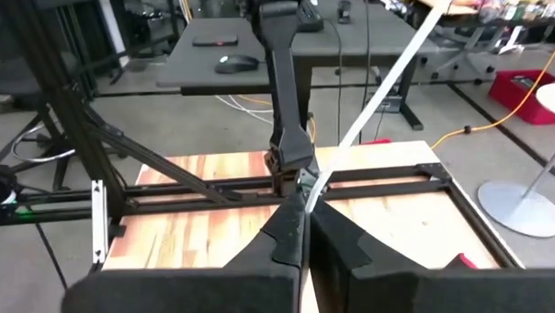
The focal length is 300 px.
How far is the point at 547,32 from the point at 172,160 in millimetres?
4368

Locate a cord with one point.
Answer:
(316,192)

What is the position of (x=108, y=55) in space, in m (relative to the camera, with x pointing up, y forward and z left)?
(0.918, 2.670, 1.538)

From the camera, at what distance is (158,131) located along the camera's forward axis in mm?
2212

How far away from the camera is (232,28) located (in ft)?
3.699

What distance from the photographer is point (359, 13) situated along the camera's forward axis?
1.044 meters

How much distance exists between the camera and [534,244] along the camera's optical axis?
1.485m

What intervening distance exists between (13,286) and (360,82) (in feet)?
9.455

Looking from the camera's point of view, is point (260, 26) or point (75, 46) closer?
point (260, 26)

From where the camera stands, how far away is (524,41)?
333.0 centimetres

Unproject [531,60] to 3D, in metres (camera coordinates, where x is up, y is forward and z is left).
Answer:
(1.034, 3.160, -2.733)

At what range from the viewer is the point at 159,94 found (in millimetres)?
2670

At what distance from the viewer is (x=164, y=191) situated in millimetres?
667

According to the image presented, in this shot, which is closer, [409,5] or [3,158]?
[3,158]

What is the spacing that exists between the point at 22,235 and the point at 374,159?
1757 millimetres

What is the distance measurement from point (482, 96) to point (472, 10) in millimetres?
1196

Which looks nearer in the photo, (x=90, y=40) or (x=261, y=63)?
(x=261, y=63)

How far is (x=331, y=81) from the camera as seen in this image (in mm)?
2958
